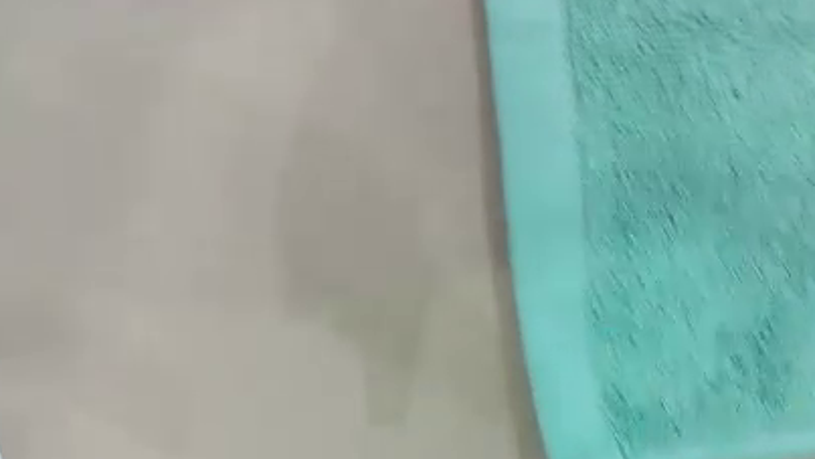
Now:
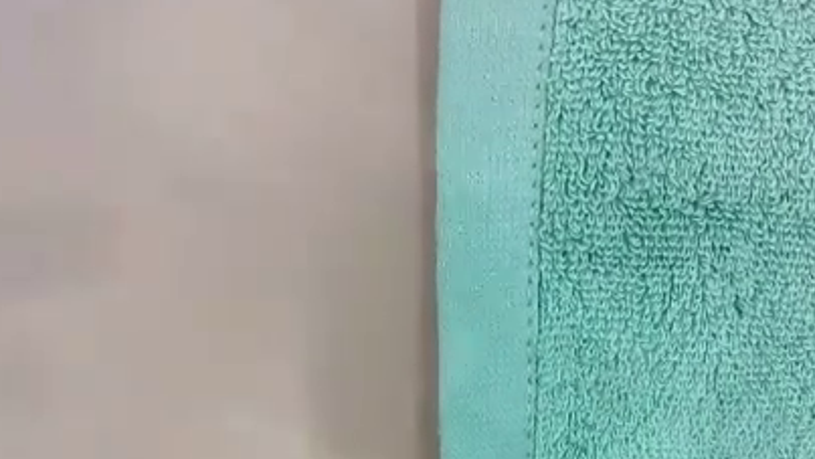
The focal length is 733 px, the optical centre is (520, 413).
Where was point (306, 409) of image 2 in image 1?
[392, 220]
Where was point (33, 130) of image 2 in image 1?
[139, 19]
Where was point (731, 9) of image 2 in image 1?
out of view
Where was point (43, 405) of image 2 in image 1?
[148, 257]
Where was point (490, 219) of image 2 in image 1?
[531, 46]
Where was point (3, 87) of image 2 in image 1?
out of view
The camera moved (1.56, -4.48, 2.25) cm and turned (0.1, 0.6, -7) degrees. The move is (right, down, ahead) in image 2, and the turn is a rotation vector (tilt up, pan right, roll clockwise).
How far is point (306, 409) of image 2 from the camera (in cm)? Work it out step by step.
Match in image 1: (392, 220)
Lens distortion: small
With the camera's turn undone = (392, 220) rotated by (-0.1, -0.6, 7) degrees = (409, 206)
Disparity in y = 206 − 409 = -203 px
Pixels from centre = 206 − 413 = -207 px
Depth = (focal length × move down − pixels from centre × move ahead) ÷ disparity = (733 × (-4.48) − (-207) × 2.25) ÷ (-203) = (-3283.84 − (-465.75)) ÷ (-203) = -2818.09 ÷ (-203) = 13.9 cm
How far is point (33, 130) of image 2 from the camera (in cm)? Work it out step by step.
Match in image 1: (139, 19)
Lens distortion: too large to triangulate
Estimated depth ≈ 10.8 cm
